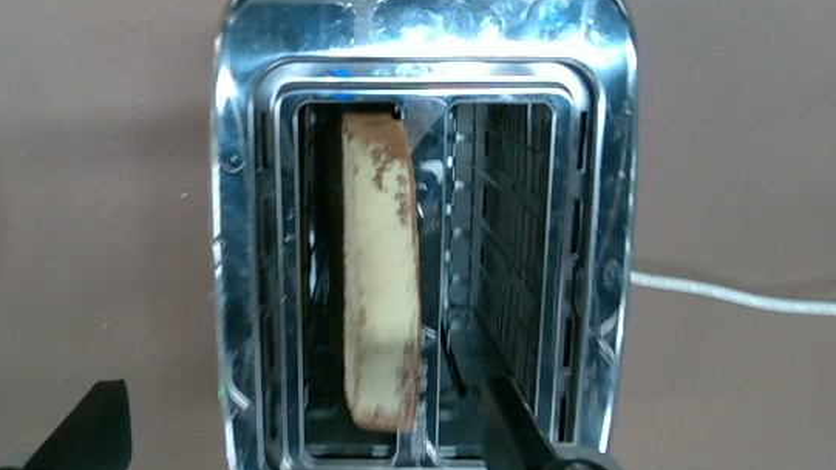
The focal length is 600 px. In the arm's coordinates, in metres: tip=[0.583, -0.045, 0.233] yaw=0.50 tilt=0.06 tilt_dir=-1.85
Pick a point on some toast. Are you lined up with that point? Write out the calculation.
Toast: pixel (380, 262)
Where the gripper would land: (324, 288)
Offset right in the picture ≈ 0.021 m
Offset up in the picture ≈ 0.030 m
Picture right, in the arm's axes = (cos(yaw), sin(yaw)) = (cos(0.50), sin(0.50)) = (0.878, 0.479)
Picture up, in the arm's axes = (-sin(yaw), cos(yaw)) = (-0.479, 0.878)
Move = offset right · picture right + offset up · picture up = 0.021 · (0.878, 0.479) + 0.030 · (-0.479, 0.878) = (0.004, 0.036) m
New position = tip + move = (0.583, -0.045) + (0.004, 0.036) = (0.587, -0.009) m
Distance to move = √(0.004² + 0.036²) = 0.036 m
Lined up (within 0.02 m)? 0.036 ≥ 0.02, so no
